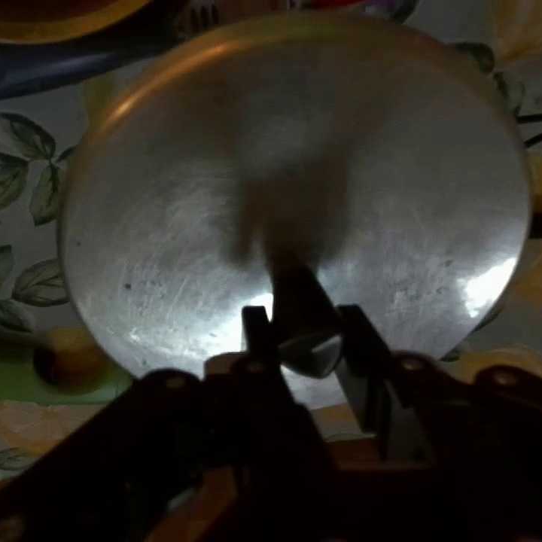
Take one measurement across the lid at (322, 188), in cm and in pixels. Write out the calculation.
True span ≈ 13.7 cm
Endpoints: (61, 209), (527, 172)
Span in the image = √((527 - 61)² + (209 - 172)²) = 467 px
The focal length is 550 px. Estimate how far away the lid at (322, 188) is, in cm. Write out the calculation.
Depth = focal length · true span / span in the image = 550 · 13.7 / 467 = 16.1 cm
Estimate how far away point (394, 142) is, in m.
0.151
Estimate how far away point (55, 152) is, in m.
0.286
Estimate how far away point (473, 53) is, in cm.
27.9
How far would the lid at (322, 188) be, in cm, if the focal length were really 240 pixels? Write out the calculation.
Depth = focal length · true span / span in the image = 240 · 13.7 / 467 = 7.0 cm
